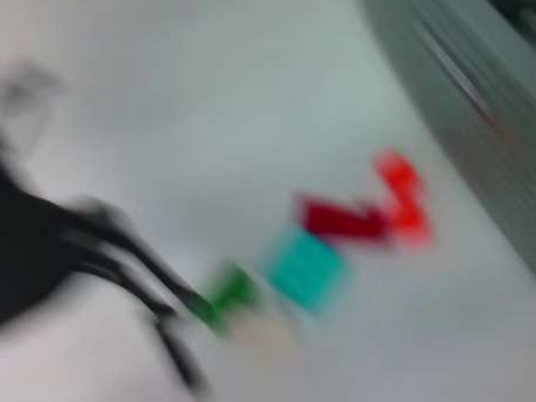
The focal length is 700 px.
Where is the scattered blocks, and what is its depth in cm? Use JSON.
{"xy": [324, 247], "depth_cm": 39.2}
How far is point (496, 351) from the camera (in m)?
0.35
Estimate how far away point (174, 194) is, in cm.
43.0
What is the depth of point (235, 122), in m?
0.45
